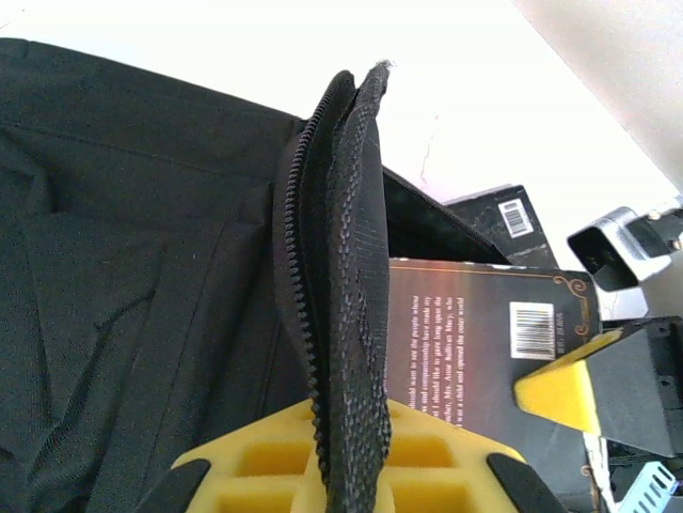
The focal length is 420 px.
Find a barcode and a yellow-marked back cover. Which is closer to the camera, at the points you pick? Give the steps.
Barcode: at (510, 217), depth ≈ 44.4 cm
Yellow-marked back cover: at (480, 320), depth ≈ 23.6 cm
Compare the depths: 23.6 < 44.4
Answer: yellow-marked back cover
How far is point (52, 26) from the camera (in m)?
0.391
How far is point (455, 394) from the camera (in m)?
0.227
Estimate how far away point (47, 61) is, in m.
0.365
